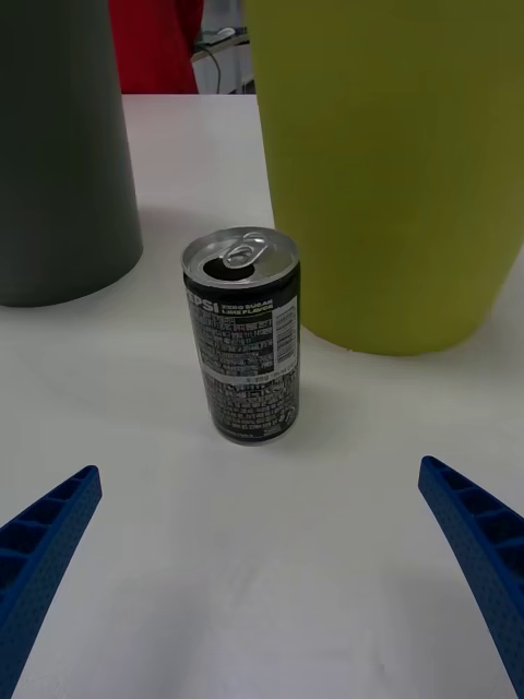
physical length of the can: 11.0cm
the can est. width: 4.8cm
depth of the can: 18.2cm
